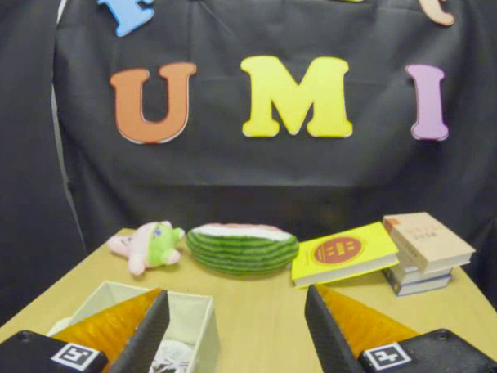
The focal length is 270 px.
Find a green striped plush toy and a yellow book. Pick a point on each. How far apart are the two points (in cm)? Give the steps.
Green striped plush toy: pixel (243, 250), depth ≈ 64.3 cm
Yellow book: pixel (337, 256), depth ≈ 64.3 cm
Offset in the image plane ≈ 24.5 cm
Depth offset = 64.3 - 64.3 = 0.0 cm
Straight-line distance = √(offset in the image plane² + depth offset²) = √(24.5² + 0.0²) = 24.5 cm
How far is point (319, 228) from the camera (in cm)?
93.3
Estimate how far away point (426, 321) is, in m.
0.423
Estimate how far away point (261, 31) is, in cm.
78.1
